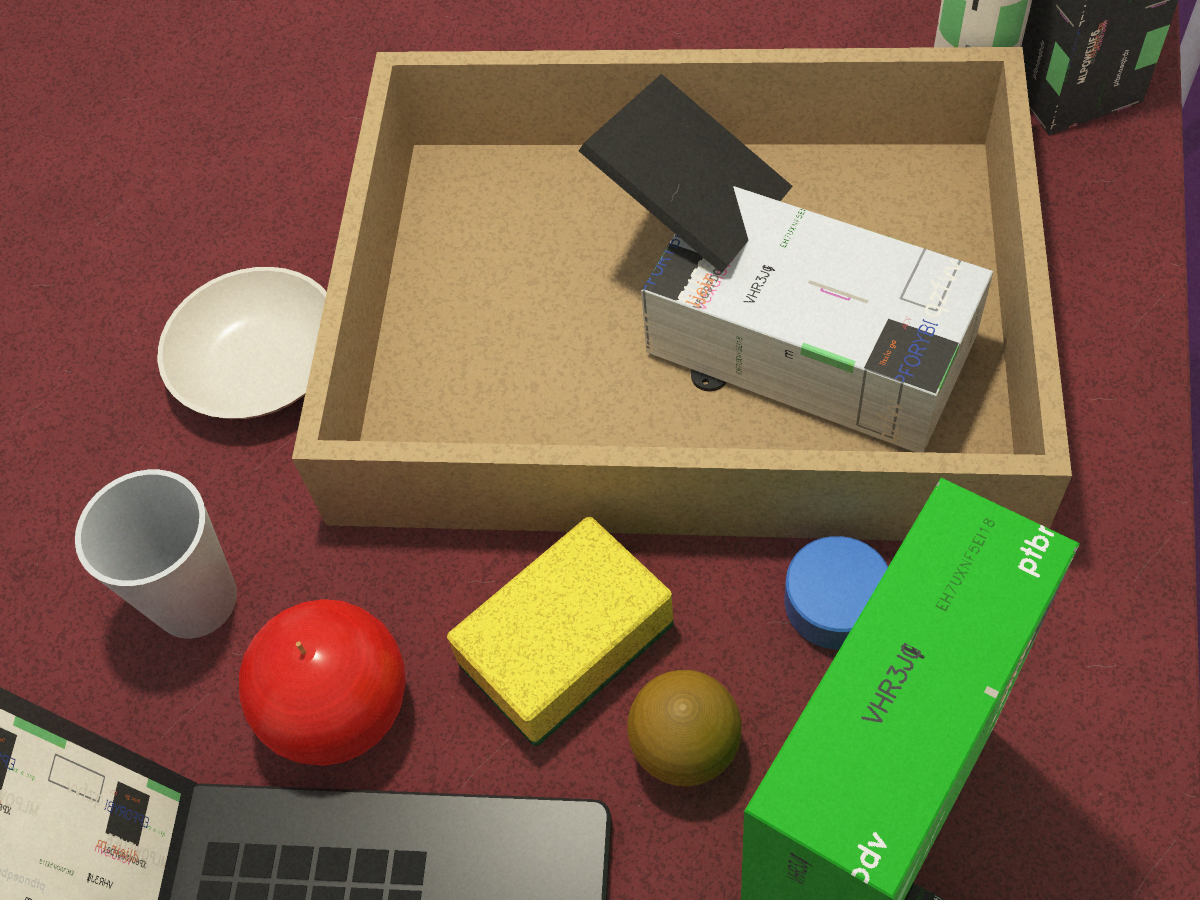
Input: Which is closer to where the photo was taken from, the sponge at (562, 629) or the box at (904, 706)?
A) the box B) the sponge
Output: A
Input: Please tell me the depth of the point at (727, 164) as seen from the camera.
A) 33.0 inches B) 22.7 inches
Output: A
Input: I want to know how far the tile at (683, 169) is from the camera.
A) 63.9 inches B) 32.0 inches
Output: B
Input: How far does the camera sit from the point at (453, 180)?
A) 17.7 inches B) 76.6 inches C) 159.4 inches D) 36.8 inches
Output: D
